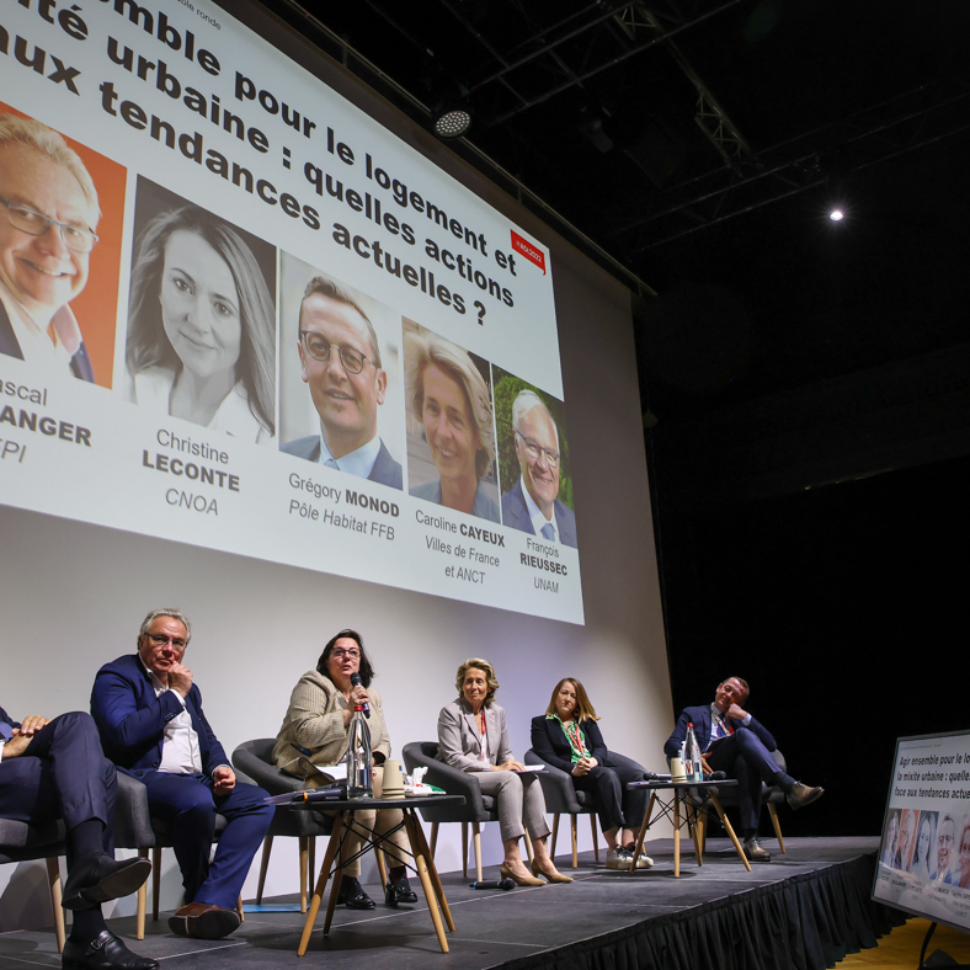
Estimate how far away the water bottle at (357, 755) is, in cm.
253.7
